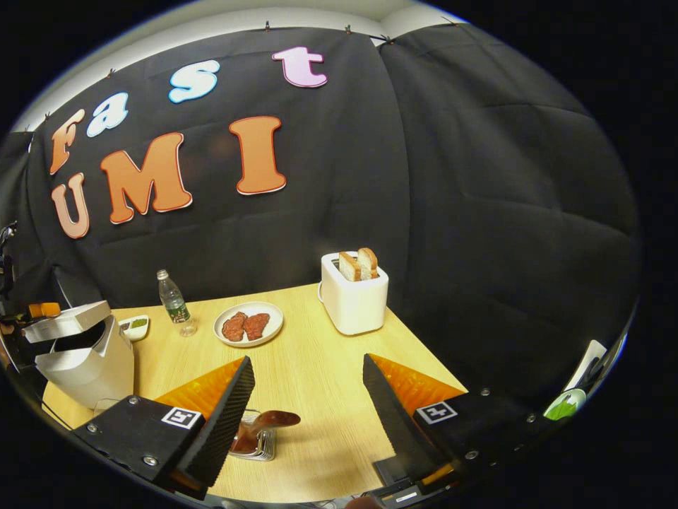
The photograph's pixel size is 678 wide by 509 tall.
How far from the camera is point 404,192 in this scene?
2.720ft

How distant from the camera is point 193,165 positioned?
0.556m

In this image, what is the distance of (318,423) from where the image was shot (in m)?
0.275

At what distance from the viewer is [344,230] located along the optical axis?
811mm

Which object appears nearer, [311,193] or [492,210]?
[492,210]

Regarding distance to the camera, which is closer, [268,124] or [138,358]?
[138,358]

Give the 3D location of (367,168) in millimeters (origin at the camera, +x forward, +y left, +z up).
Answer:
(754, -112, 347)

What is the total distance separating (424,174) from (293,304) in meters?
0.675

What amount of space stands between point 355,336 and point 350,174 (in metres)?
0.585

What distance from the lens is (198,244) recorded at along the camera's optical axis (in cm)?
65.7

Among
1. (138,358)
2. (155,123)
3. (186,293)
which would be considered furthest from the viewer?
(186,293)

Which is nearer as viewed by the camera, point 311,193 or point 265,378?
point 265,378

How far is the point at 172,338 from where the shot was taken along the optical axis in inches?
19.02

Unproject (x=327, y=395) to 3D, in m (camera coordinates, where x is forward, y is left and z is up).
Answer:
(0.342, 0.010, -0.295)

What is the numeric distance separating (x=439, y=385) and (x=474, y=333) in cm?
71.8

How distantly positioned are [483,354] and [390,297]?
0.515 m

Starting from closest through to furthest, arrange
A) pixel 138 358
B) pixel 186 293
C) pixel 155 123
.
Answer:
pixel 138 358 → pixel 155 123 → pixel 186 293

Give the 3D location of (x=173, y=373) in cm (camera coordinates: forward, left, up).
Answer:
(35.1, 37.5, -32.3)

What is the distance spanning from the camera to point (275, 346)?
486 millimetres

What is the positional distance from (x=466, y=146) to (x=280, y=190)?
63.4 centimetres

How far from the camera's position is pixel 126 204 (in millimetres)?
493

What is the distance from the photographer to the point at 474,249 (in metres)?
0.615

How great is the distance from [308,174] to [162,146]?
0.518 meters
